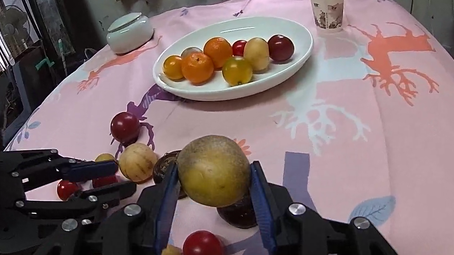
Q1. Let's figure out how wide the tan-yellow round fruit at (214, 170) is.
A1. around 3.7 centimeters

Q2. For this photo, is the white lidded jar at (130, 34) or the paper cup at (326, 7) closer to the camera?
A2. the paper cup

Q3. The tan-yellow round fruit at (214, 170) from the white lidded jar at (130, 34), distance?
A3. around 54.1 centimeters

